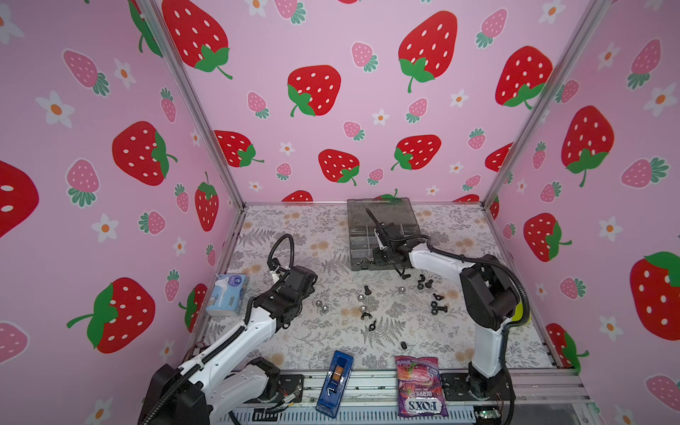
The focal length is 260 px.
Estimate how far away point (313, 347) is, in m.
0.83
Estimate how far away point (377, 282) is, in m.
0.97
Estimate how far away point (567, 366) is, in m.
0.82
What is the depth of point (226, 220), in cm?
119.4
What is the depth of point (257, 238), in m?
1.11
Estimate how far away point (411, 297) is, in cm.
94.0
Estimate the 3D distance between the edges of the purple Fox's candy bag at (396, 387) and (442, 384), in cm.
12.9
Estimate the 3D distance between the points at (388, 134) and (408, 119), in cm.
9.1
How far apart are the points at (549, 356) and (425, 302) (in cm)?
40.7
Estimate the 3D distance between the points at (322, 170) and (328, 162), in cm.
4.8
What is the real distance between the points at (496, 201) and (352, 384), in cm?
99.9
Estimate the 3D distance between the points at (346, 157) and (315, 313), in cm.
63.2
